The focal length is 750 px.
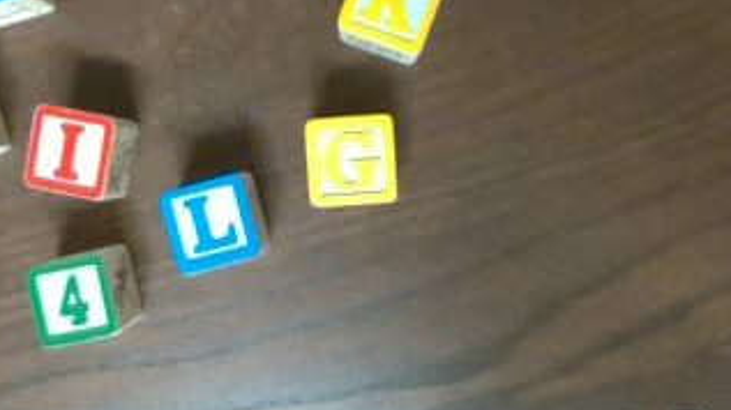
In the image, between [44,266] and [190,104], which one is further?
[190,104]

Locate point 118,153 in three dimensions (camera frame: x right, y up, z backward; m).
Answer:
(-0.091, 0.019, -0.268)

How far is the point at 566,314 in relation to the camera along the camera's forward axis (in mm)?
296

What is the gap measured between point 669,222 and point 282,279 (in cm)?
15.0

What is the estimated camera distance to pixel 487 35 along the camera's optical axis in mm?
290

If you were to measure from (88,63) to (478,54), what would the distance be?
0.15m

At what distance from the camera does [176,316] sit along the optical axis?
0.964 ft

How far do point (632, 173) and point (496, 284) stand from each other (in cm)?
6.6

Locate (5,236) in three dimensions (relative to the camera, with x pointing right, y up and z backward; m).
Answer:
(-0.146, -0.013, -0.291)

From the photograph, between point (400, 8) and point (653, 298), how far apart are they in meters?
0.15

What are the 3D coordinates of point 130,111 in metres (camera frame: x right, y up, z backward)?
(-0.093, 0.037, -0.288)

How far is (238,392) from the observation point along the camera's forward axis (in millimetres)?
296

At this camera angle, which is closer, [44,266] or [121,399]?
[44,266]

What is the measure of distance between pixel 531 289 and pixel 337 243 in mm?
77

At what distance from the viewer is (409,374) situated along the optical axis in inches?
11.68

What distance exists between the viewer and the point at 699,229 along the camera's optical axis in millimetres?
295

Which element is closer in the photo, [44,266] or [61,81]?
[44,266]

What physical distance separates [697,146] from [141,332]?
227 millimetres

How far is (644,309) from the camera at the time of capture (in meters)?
0.30

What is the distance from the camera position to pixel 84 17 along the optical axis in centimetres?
28.6

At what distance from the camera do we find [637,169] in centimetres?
29.3
